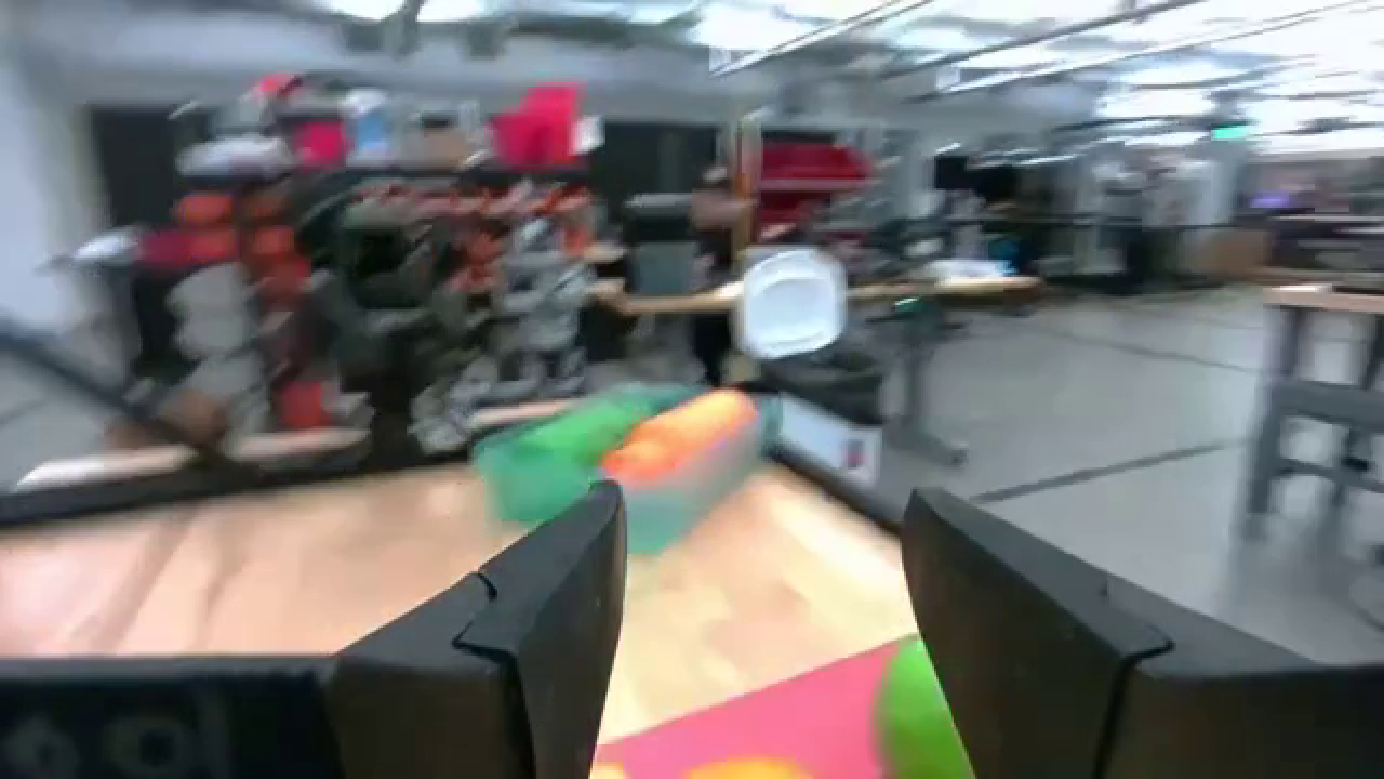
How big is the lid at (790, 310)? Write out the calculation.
Real size ~ 35.7 cm
Endpoints: (790, 252), (790, 355)
Size in the image = 355 - 252 = 103 px
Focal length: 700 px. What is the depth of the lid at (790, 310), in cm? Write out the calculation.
Distance from the camera = focal length * real size / size in the image = 700 * 35.7 / 103 = 242.6 cm
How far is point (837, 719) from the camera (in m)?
0.318
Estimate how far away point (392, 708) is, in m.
0.040
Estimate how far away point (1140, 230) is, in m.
5.212
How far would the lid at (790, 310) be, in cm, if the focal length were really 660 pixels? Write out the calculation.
Distance from the camera = focal length * real size / size in the image = 660 * 35.7 / 103 = 228.8 cm
